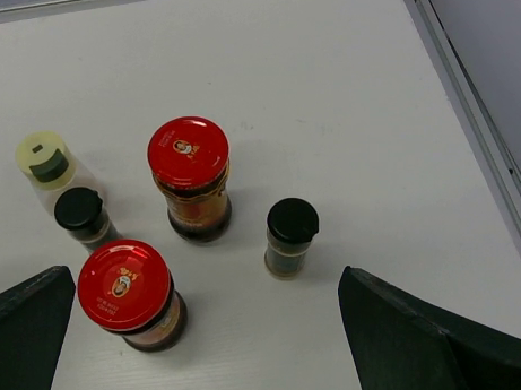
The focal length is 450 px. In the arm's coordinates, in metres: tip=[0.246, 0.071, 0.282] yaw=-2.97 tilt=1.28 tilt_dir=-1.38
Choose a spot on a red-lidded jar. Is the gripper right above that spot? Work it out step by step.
Red-lidded jar: pixel (128, 294)
Spot straight below the gripper: (229, 364)
Offset right in the image ~ -0.065 m
Offset up in the image ~ 0.035 m
Image right, in the arm's axes = (cos(yaw), sin(yaw)) = (cos(-2.97), sin(-2.97)) = (-0.985, -0.171)
Image up, in the arm's axes = (-sin(yaw), cos(yaw)) = (0.171, -0.985)
Move = offset right * image right + offset up * image up = -0.065 * (-0.985, -0.171) + 0.035 * (0.171, -0.985) = (0.070, -0.023) m
Goal = tip + move = (0.246, 0.071) + (0.070, -0.023) = (0.316, 0.048) m
Distance to move = sqrt(0.070**2 + (-0.023)**2) = 0.074 m
Lined up (within 0.02 m)? 0.074 >= 0.02, so no
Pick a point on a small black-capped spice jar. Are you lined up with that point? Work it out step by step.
Small black-capped spice jar: pixel (293, 221)
Spot straight below the gripper: (229, 364)
Offset right in the image ~ 0.056 m
Offset up in the image ~ 0.099 m
Image right, in the arm's axes = (cos(yaw), sin(yaw)) = (cos(-2.97), sin(-2.97)) = (-0.985, -0.171)
Image up, in the arm's axes = (-sin(yaw), cos(yaw)) = (0.171, -0.985)
Move = offset right * image right + offset up * image up = 0.056 * (-0.985, -0.171) + 0.099 * (0.171, -0.985) = (-0.038, -0.107) m
Goal = tip + move = (0.246, 0.071) + (-0.038, -0.107) = (0.208, -0.036) m
Distance to move = sqrt((-0.038)**2 + (-0.107)**2) = 0.114 m
Lined up (within 0.02 m)? 0.114 >= 0.02, so no
